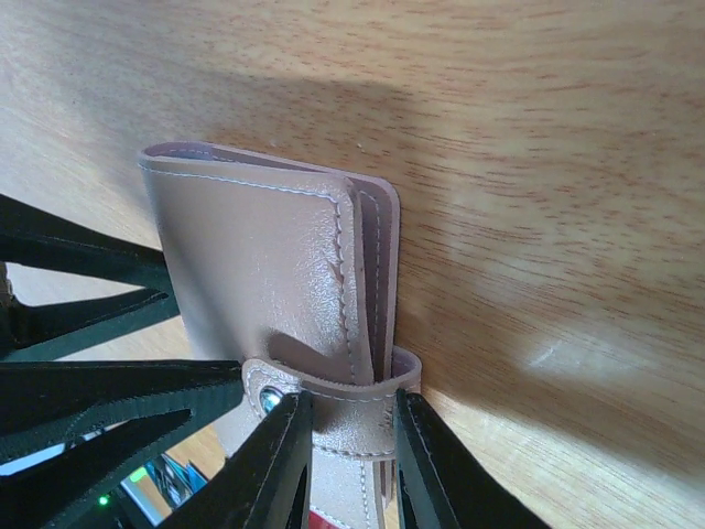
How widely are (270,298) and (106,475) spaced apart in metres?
0.065

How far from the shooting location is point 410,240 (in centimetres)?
8.8

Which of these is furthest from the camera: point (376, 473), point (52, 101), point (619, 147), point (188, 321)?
point (52, 101)

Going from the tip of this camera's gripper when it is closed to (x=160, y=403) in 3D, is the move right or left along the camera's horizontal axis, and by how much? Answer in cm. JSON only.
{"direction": "left", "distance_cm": 4.6}

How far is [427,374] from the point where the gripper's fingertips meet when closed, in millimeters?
20

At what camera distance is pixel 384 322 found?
93mm

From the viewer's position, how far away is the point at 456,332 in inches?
3.55

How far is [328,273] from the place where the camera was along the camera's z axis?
8.2 cm

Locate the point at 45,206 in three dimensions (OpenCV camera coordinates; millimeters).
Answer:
(-174, -31, 246)

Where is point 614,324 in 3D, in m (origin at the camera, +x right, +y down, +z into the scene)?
(0.042, 0.010, 0.069)

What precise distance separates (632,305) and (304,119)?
0.071 meters

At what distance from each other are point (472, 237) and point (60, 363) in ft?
0.285

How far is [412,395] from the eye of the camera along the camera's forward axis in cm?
8.8

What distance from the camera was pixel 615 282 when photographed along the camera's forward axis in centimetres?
6.6

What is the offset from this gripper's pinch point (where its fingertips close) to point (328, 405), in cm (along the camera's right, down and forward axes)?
(-0.5, -0.3, -0.3)

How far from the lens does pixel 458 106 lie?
0.234 feet

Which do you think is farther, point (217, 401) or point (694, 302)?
point (217, 401)

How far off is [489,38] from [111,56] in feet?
0.407

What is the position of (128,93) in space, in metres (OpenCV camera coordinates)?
(-0.071, -0.054, 0.138)

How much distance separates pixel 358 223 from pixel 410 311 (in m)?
0.029

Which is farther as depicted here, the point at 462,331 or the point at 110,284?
the point at 110,284

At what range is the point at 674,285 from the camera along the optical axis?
2.41 inches

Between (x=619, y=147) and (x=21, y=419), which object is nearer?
(x=619, y=147)

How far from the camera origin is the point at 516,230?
0.073m

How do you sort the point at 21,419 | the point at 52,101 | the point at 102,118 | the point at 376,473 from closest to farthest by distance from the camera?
the point at 21,419 → the point at 376,473 → the point at 102,118 → the point at 52,101

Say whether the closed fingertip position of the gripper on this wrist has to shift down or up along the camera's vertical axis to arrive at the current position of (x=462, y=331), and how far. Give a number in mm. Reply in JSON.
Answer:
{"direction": "up", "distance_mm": 19}
